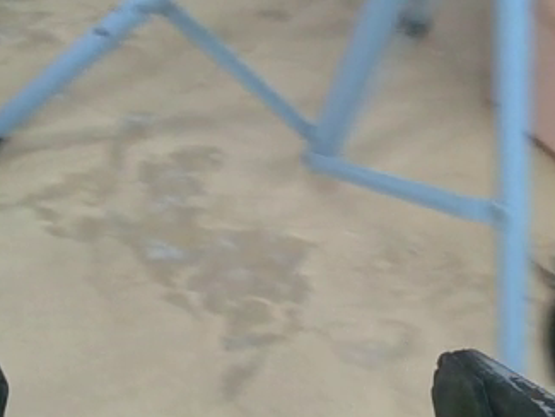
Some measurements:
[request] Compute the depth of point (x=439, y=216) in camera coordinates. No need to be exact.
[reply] 493 mm.
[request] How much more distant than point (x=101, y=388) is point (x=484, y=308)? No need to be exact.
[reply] 85 mm.
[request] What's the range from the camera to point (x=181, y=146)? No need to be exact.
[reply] 478 mm.
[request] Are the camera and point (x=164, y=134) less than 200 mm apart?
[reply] No.
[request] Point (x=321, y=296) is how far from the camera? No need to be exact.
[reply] 434 mm.
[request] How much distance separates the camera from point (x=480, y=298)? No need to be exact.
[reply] 461 mm.
